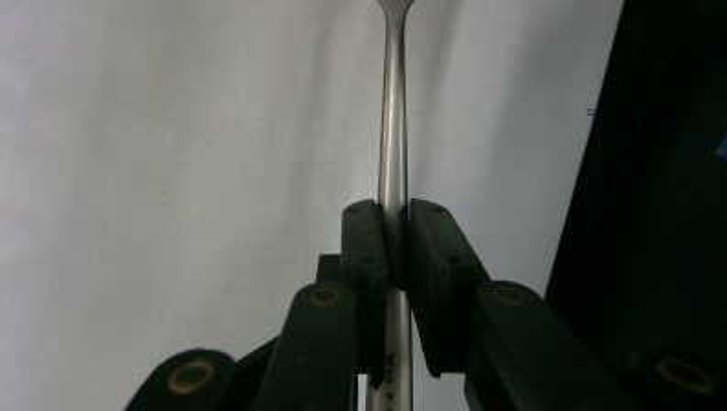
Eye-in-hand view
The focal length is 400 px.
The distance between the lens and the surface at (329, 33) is 6.1 in.
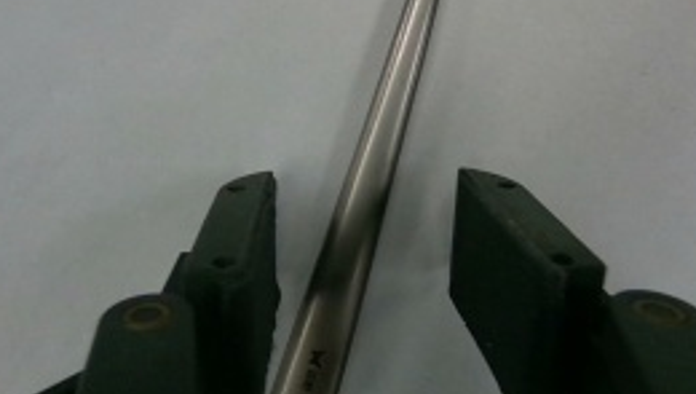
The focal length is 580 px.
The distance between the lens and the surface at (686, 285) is 4.8 in.
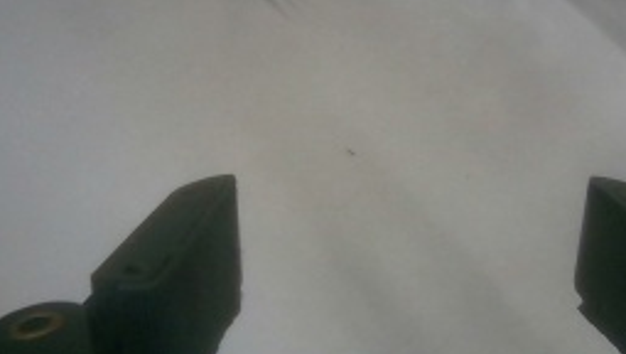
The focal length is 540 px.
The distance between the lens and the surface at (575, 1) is 8.3 in.
